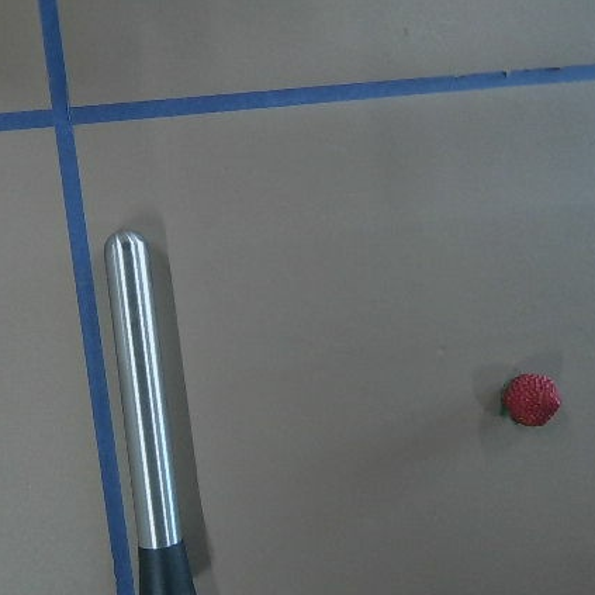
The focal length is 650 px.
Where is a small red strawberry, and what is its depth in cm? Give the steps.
Position in the image: (532, 398)
Edge pixels: (531, 374), (531, 425)
Size in the image = 425 - 374 = 51 px
Actual size ~ 3.0 cm
Distance = focal length * actual size / size in the image = 650 * 3.0 / 51 = 38.2 cm
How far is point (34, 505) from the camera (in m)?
0.368
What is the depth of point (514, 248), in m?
0.403
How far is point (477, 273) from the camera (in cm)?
40.0
